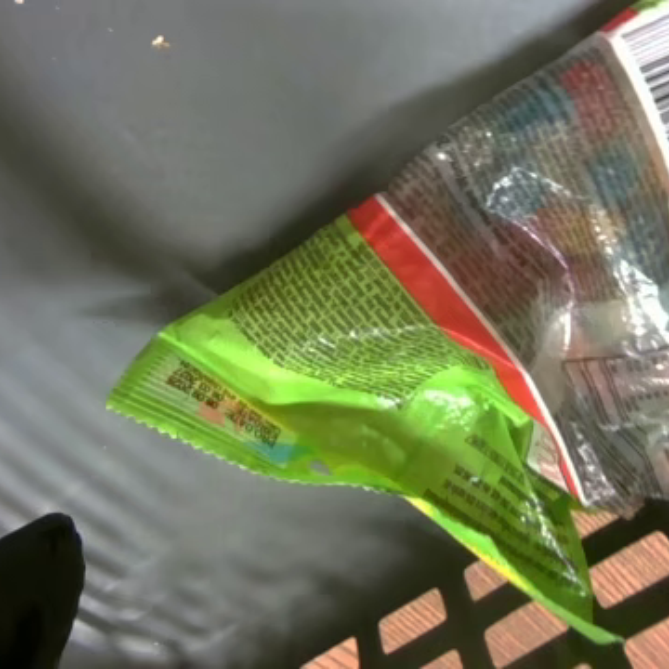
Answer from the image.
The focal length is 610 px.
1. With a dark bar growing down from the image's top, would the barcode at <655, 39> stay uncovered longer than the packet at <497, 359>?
No
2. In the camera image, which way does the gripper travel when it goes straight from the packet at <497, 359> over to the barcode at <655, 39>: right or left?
Right
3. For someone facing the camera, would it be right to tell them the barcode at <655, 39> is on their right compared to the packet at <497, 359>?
No
